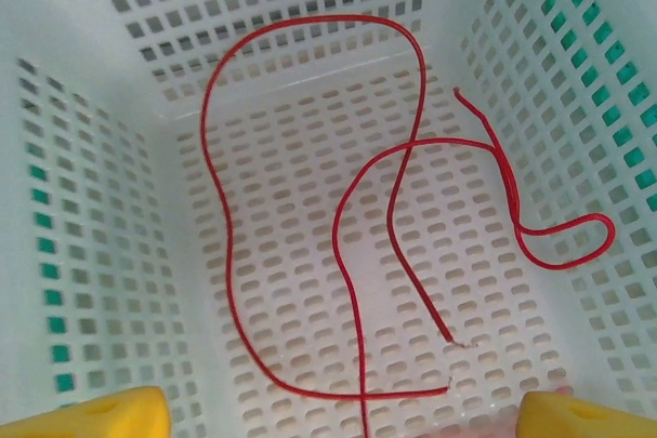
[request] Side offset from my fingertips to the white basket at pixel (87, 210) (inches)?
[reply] Probably 4 inches to the left.
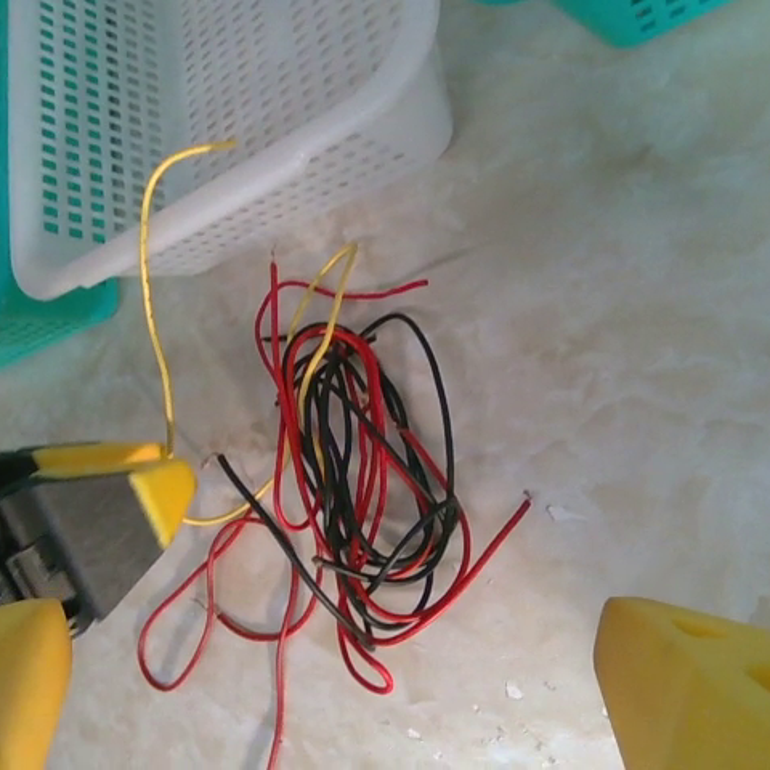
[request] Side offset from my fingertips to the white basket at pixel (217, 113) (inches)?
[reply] Probably 3 inches to the left.
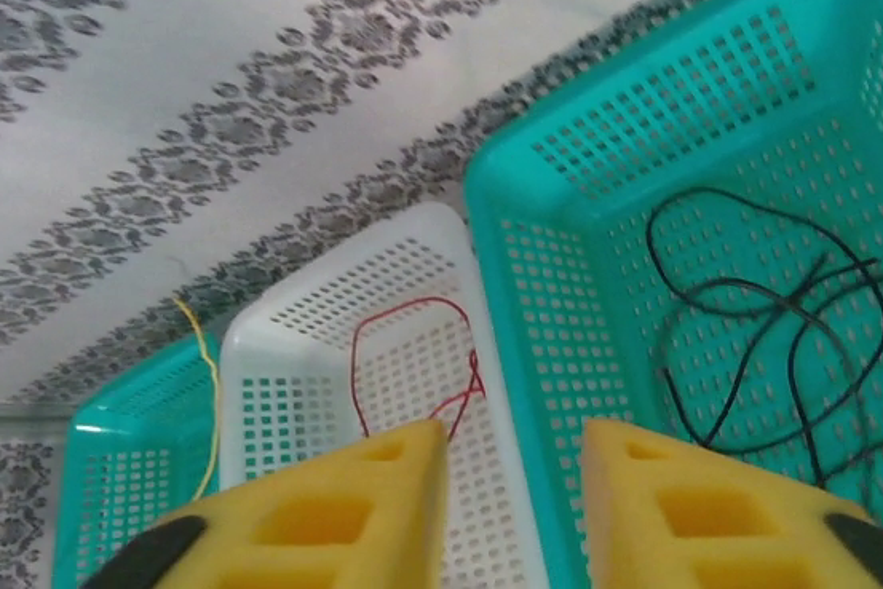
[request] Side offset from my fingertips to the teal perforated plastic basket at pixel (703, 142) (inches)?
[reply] Probably 5 inches to the right.
